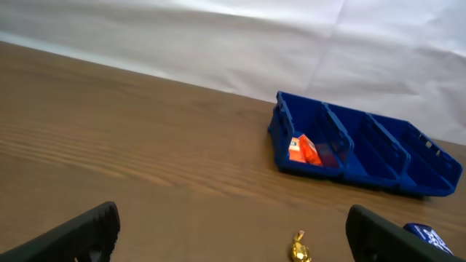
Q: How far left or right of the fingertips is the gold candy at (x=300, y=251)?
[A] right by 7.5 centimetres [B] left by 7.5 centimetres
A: [A] right by 7.5 centimetres
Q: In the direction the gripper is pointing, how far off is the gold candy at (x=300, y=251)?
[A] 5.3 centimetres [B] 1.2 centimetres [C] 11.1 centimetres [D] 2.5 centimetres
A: [C] 11.1 centimetres
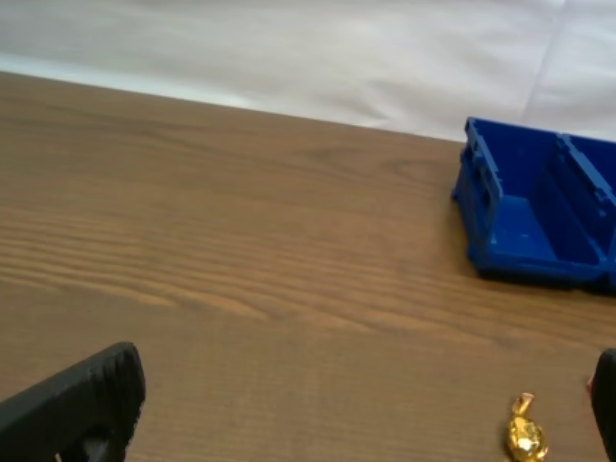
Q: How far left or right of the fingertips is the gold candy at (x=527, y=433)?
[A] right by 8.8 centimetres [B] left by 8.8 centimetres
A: [A] right by 8.8 centimetres
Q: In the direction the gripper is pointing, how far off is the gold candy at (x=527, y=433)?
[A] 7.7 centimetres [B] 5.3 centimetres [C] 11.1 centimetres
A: [C] 11.1 centimetres
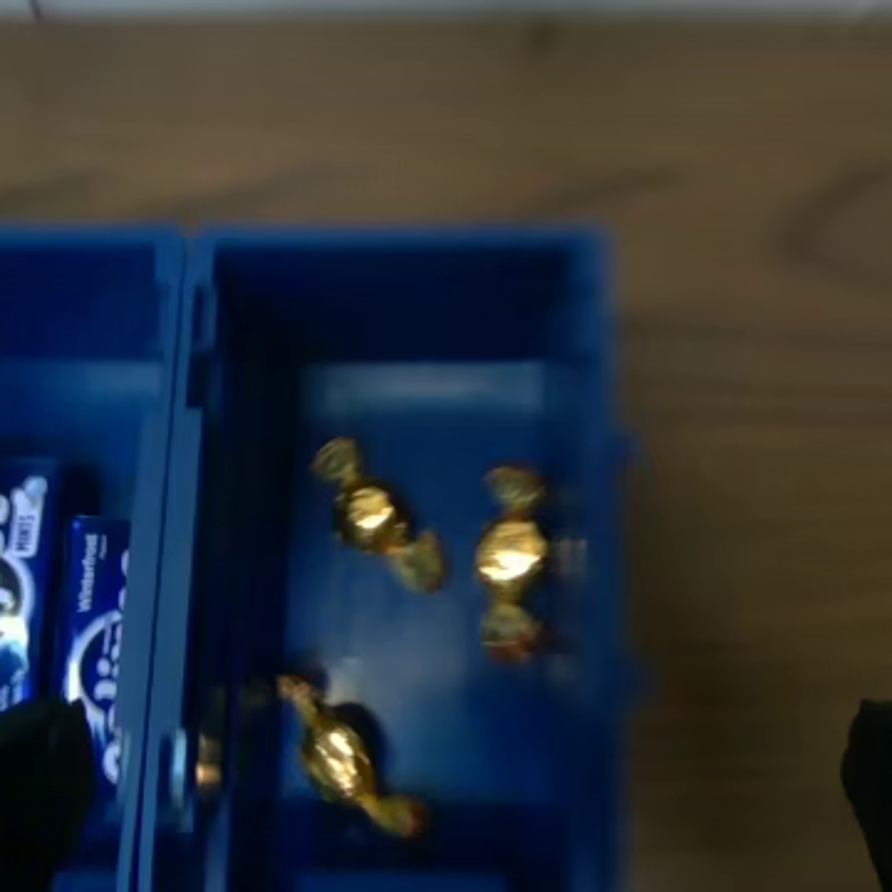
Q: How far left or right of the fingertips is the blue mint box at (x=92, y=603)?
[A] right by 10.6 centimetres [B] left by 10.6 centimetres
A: [B] left by 10.6 centimetres
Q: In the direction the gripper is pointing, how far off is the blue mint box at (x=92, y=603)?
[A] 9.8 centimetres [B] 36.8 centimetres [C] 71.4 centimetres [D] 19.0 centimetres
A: [A] 9.8 centimetres
